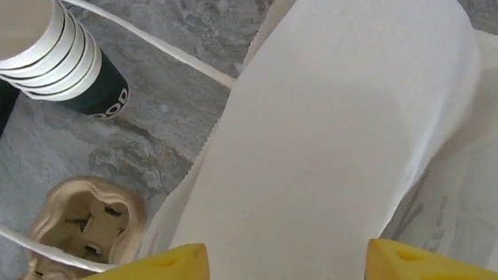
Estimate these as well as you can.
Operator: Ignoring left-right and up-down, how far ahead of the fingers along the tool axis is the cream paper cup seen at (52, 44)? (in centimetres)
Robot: 23.5 cm
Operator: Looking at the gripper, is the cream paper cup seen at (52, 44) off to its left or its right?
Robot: left
